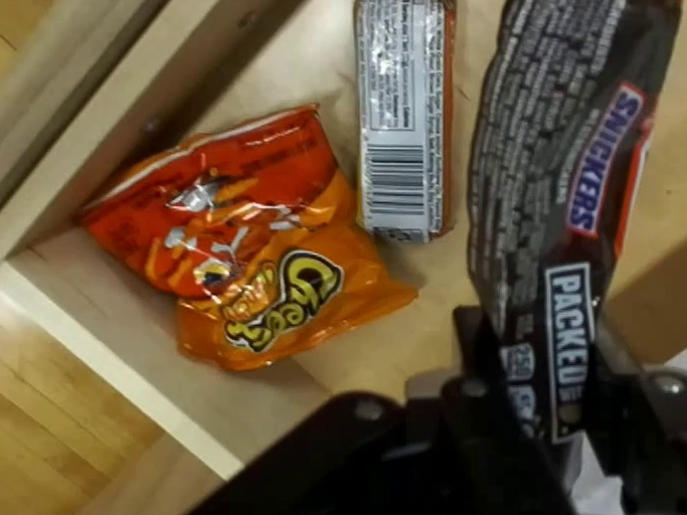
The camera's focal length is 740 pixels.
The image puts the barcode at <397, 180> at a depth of 0.319 meters.
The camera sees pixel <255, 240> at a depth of 0.326 meters.
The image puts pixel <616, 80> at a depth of 0.112 meters.
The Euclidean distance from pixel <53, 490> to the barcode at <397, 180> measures 1.330 meters.
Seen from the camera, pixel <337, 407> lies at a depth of 0.122 meters.
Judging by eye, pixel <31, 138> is 0.259 meters from the camera.
